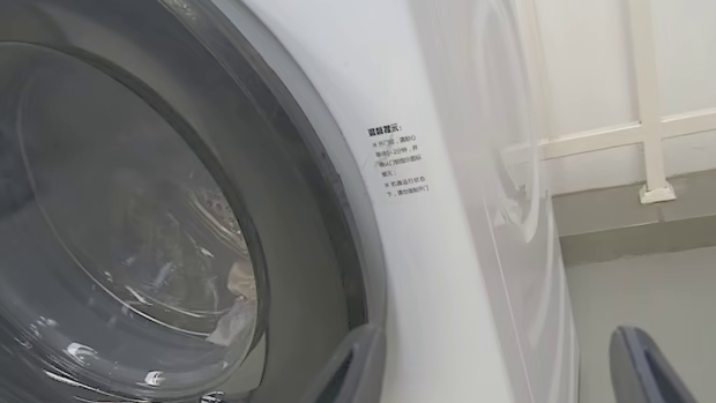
(1) For point <42, 281> and point <642, 290>, whose distance to the camera is larger? Tell me briefly.
Solution: Probably point <642, 290>.
(2) Can you tell how far point <186, 121> is from the camera? Tell me briefly.
Solution: I'd estimate 37.8 centimeters.
(3) Which of these two is further from the camera: point <713, 20>, point <487, 124>? Tell me briefly.
Solution: Probably point <713, 20>.
(4) I need the actual distance from point <327, 107> to point <713, 20>, not the on-screen one. Tell me briefly.
Solution: Looks like 95.2 centimeters.
(5) In this picture, how far from the camera is point <327, 107>? Tell me briefly.
Solution: 36.9 centimeters or so.
(6) Roughly how far is point <42, 281> from point <642, 290> in the actual scene? Tell me briefly.
Solution: I'd say 89.0 centimeters.
